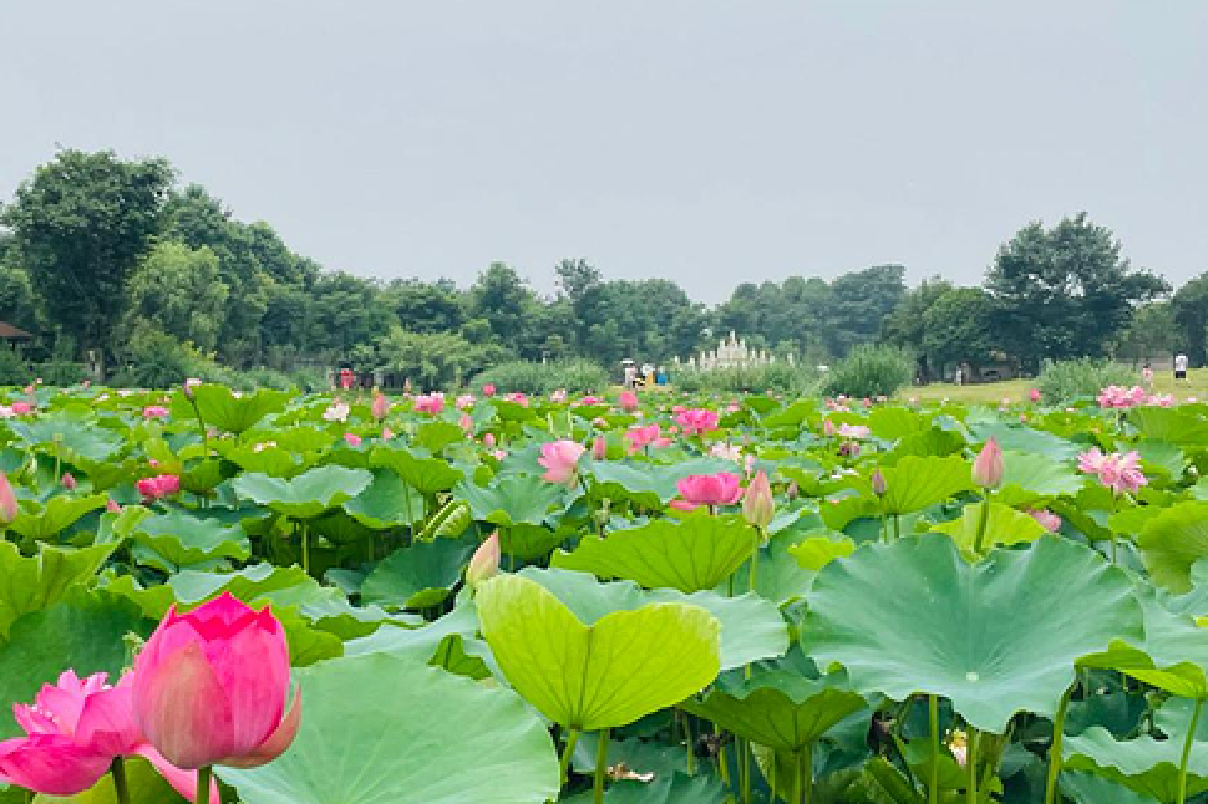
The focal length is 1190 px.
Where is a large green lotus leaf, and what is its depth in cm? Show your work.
Location: (967, 623)
Endpoints: (805, 623), (1139, 621)
Apparent span = √((1139 − 805)² + (623 − 621)²) = 334 px
True span ≈ 50.0 cm
Distance = focal length × true span / apparent span = 1190 × 50.0 / 334 = 178.1 cm
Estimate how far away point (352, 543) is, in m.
2.190
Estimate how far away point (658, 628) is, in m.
1.689
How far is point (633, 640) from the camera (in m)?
1.692
